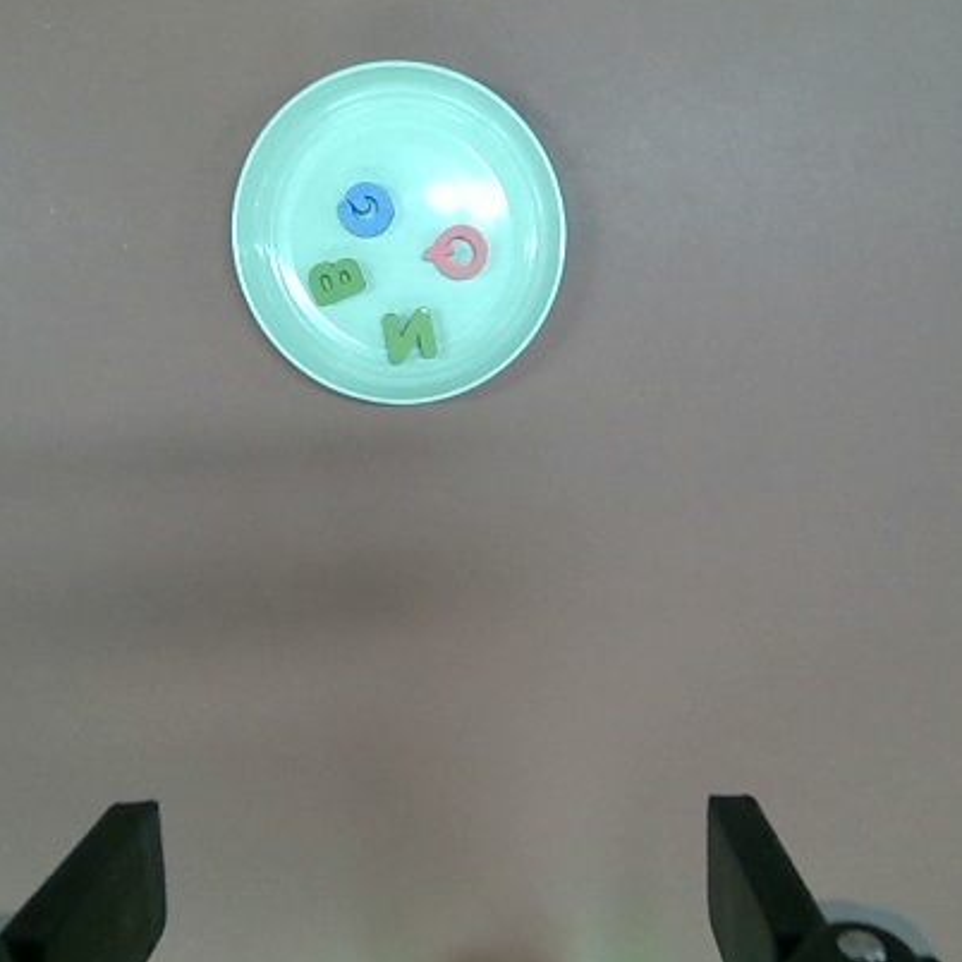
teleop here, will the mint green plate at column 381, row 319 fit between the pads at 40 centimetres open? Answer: Yes.
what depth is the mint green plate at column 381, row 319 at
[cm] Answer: 57.8 centimetres.
